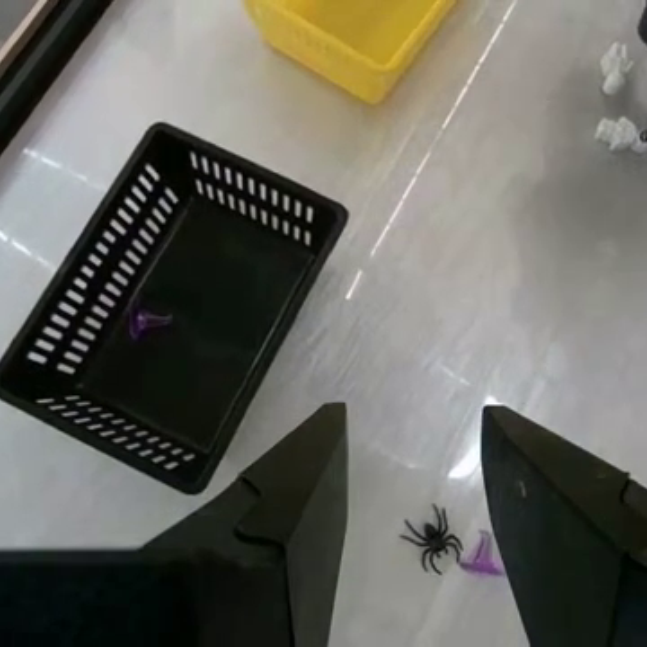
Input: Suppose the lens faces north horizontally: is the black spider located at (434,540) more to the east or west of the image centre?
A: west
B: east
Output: B
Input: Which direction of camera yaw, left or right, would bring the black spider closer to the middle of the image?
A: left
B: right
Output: B
